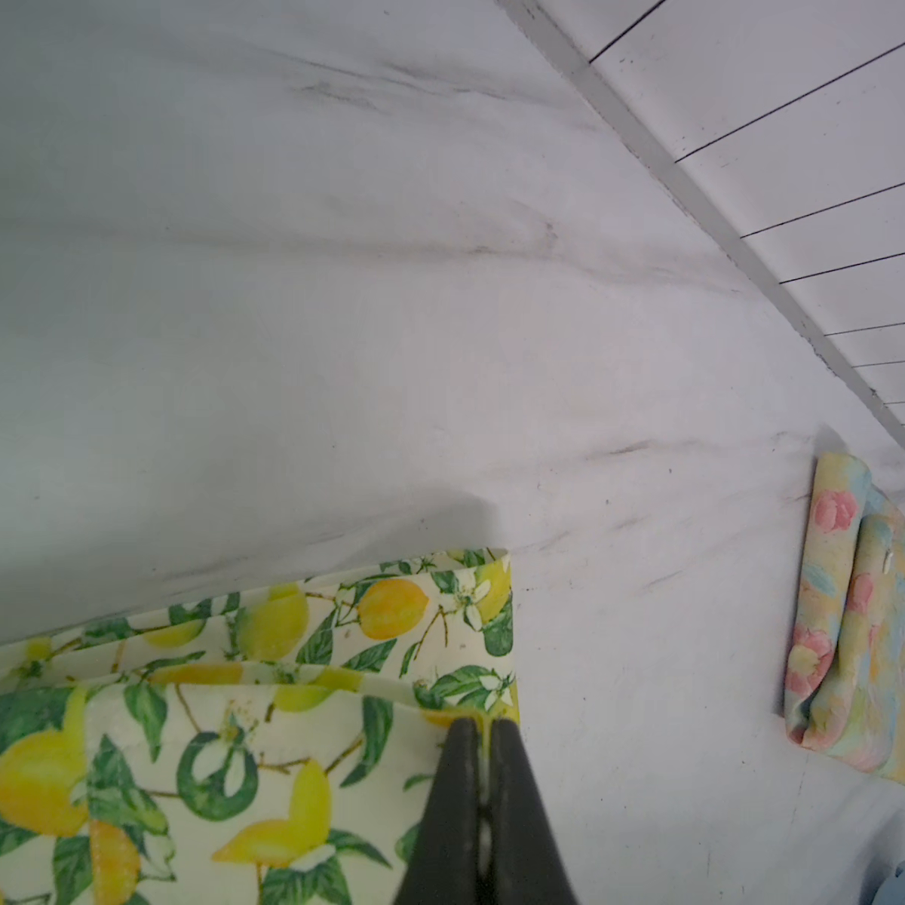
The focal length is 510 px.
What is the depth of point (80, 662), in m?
0.131
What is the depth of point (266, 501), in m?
0.164
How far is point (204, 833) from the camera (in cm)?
12.9
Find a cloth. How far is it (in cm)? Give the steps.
Pixel: (869, 733)
Edges: (860, 769), (898, 511)
Span in the image = √((898 − 860)² + (769 − 511)²) = 261 px
True span ≈ 19.2 cm
Distance = focal length × true span / span in the image = 510 × 19.2 / 261 = 37.5 cm
